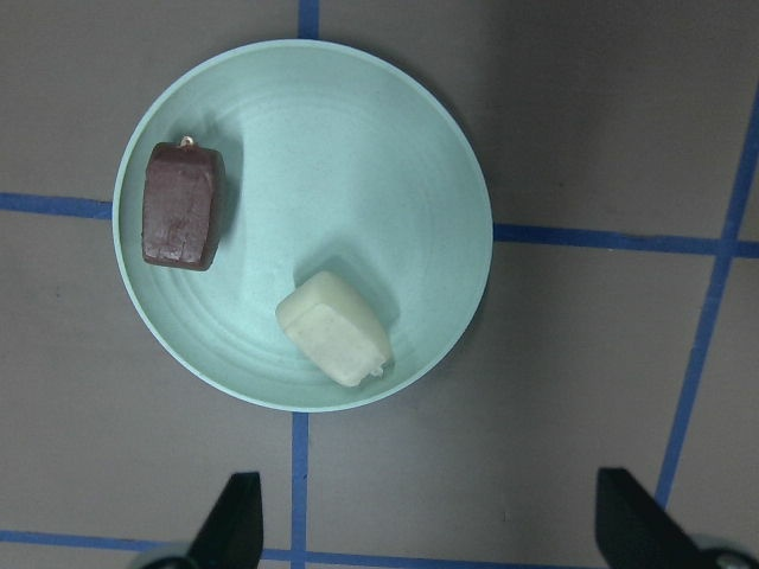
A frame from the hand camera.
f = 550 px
(1) How far are you from the pale green plate near (354, 177)? Measure from the fingertips. Don't use digits.
Solution: eighteen centimetres
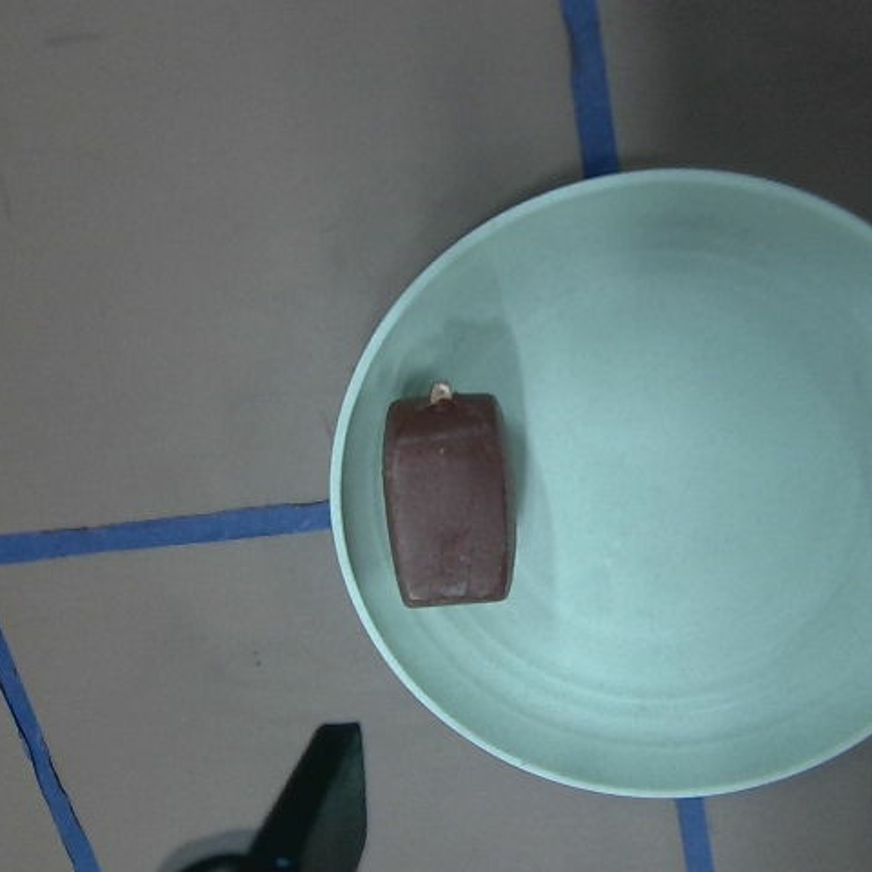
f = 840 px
(2) How far are you from the pale green plate near (753, 409)? Measure from the fingertips. Don't use digits.
Solution: thirteen centimetres
